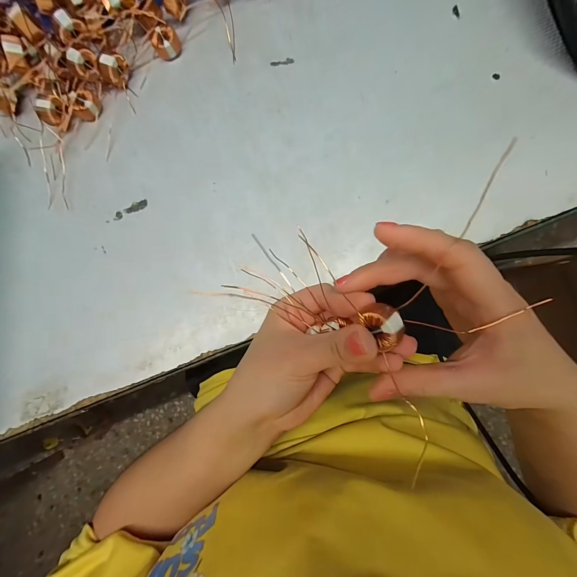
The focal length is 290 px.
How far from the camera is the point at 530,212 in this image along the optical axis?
23.1 cm

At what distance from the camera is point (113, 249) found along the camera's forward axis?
0.259 metres

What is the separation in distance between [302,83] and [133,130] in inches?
6.42

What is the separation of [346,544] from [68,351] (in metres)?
0.264

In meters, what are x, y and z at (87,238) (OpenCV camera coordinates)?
(-0.182, -0.045, 0.260)

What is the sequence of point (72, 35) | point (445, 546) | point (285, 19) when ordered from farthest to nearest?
point (285, 19) > point (72, 35) > point (445, 546)

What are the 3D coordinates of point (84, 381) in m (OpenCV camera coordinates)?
(-0.177, 0.080, 0.248)

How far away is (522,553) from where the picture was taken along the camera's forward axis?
6.22 inches

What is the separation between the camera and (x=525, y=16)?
0.247 m

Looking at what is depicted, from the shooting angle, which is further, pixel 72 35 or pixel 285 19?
pixel 285 19

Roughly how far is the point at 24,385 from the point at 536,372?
378 millimetres

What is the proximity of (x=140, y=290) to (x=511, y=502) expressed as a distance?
0.313 meters

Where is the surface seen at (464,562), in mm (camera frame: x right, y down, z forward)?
(97, 150, 157)

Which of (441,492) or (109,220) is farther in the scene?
(109,220)

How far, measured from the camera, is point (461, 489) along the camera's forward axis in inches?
7.64

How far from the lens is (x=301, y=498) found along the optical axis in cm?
19.1

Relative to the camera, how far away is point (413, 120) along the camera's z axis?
0.248 m

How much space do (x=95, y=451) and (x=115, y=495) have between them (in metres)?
0.933

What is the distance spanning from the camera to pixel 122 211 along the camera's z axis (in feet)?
0.864

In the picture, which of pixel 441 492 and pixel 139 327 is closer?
pixel 441 492

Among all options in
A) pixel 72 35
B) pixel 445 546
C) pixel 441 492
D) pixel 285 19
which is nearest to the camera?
pixel 445 546

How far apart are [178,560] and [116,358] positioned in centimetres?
15.2

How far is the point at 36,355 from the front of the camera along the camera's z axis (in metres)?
0.256
